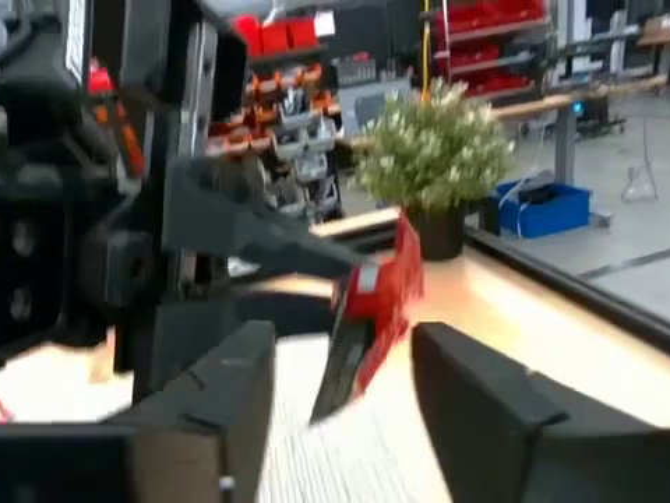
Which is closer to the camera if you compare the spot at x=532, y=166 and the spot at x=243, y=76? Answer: The spot at x=243, y=76.
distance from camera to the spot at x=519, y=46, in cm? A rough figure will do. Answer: 362 cm.
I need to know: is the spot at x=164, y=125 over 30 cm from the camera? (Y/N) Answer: N.
